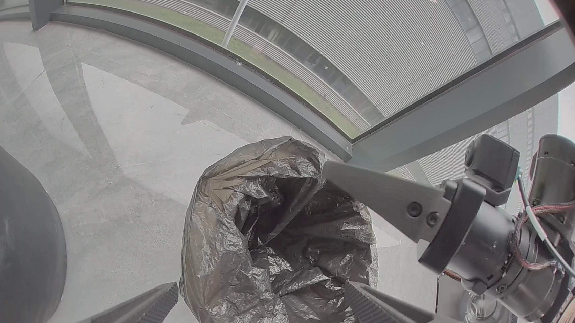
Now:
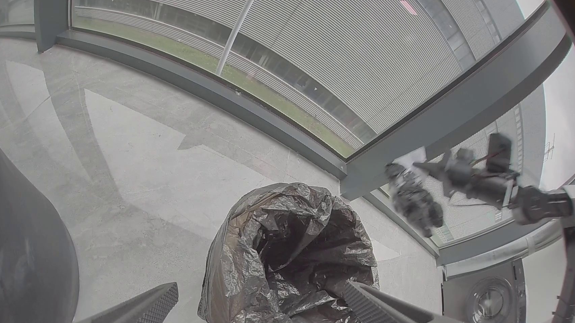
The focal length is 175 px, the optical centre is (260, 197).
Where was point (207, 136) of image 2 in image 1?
[204, 108]
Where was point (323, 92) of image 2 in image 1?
[331, 67]
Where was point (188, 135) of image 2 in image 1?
[183, 106]
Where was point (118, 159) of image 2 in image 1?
[108, 132]
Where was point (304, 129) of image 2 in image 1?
[309, 106]
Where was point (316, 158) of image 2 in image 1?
[320, 137]
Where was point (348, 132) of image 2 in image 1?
[357, 114]
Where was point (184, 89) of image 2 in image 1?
[181, 58]
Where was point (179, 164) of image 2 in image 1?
[171, 137]
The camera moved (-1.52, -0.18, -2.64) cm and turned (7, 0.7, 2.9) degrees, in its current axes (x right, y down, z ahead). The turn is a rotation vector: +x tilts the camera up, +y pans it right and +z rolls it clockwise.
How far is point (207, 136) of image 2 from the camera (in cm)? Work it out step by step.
Match in image 1: (204, 108)
Lens distortion: too large to triangulate
Estimated depth ≈ 46.8 cm
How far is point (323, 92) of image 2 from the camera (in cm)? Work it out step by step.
Match in image 1: (331, 67)
Lens distortion: too large to triangulate
Estimated depth ≈ 50.7 cm
